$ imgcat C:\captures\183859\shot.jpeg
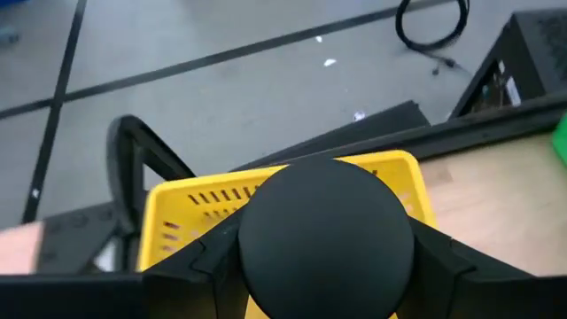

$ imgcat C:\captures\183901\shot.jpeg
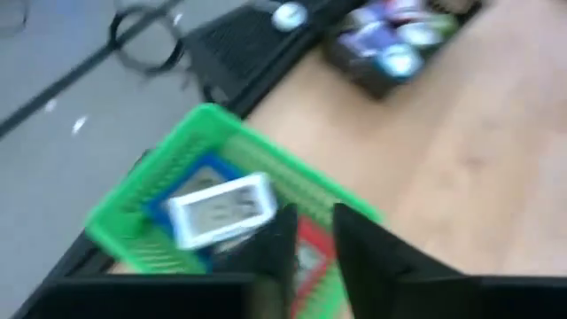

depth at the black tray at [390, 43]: 25.7 cm
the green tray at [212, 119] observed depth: 19.7 cm
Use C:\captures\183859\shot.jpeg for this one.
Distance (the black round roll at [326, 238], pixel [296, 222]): 0.9 cm
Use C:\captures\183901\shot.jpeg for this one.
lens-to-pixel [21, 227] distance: 83.4 cm
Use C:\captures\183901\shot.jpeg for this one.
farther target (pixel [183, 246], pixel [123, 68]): pixel [123, 68]
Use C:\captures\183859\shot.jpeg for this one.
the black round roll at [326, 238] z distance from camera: 7.4 cm
